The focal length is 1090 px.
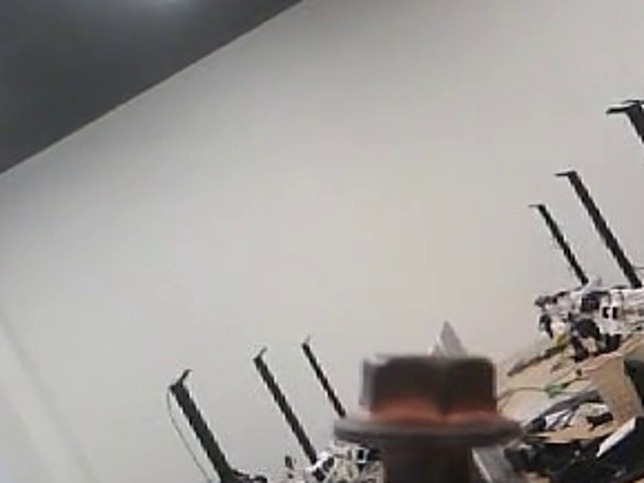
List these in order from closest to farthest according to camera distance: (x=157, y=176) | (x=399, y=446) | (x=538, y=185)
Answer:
(x=399, y=446)
(x=538, y=185)
(x=157, y=176)

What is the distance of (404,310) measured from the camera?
4.794 m

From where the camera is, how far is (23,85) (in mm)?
5322

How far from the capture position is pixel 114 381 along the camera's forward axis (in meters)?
5.154

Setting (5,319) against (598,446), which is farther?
(5,319)

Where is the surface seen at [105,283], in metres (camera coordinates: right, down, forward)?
(-0.996, 0.198, 5.203)

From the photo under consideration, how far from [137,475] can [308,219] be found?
1.407 m

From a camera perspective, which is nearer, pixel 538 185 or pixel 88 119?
pixel 538 185

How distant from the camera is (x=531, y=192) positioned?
4670 millimetres

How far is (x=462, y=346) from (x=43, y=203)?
2105 millimetres

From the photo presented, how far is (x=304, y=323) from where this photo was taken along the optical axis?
4.918 metres

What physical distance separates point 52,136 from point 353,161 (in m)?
1.448

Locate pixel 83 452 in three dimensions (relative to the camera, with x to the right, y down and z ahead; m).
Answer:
(-1.091, 0.978, 5.179)

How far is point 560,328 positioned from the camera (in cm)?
438.6

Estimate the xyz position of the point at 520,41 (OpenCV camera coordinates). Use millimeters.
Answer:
(865, -876, 4724)

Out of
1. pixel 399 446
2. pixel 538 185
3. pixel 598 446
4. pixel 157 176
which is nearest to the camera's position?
pixel 399 446

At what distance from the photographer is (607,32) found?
4.618 m

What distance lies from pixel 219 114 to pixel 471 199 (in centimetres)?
124.0

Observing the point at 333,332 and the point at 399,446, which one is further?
the point at 333,332

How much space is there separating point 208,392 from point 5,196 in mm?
1376

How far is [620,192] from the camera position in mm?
4565

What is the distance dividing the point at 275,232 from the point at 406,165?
2.208ft

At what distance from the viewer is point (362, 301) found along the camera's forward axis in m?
4.850
